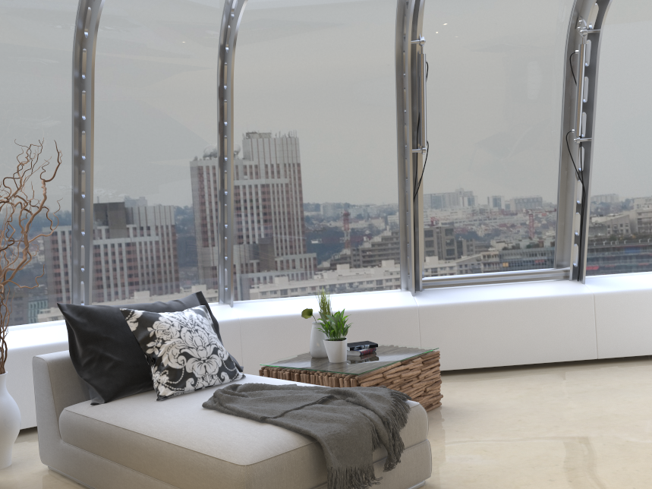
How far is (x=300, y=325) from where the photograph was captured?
5.77m

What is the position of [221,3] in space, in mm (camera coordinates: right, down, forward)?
(-812, -1868, 5252)

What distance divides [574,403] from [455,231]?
2022 millimetres

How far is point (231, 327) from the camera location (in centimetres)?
572

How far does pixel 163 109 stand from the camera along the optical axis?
5481mm

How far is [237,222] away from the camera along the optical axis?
19.9 feet

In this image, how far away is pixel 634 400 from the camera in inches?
182

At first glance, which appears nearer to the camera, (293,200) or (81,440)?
(81,440)

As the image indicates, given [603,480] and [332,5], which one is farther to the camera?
[332,5]

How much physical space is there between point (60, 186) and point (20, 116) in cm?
59

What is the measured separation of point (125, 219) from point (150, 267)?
1.59 ft

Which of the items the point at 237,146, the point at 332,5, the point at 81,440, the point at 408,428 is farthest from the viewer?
the point at 237,146

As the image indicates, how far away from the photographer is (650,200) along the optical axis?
6180 millimetres

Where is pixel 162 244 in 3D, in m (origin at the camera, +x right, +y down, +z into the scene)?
(-1.41, 0.00, 5.78)

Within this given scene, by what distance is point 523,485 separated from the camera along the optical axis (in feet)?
10.7

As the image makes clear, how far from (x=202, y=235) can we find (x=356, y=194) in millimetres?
1418

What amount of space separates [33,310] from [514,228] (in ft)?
13.8

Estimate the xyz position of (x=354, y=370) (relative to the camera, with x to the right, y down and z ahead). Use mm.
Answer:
(182, 794, 4242)

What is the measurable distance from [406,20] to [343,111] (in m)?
0.90

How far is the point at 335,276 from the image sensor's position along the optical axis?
20.5ft

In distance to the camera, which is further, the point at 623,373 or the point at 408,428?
the point at 623,373

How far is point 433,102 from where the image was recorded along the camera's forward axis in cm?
584

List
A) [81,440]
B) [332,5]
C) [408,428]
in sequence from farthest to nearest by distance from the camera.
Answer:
[332,5] > [81,440] > [408,428]
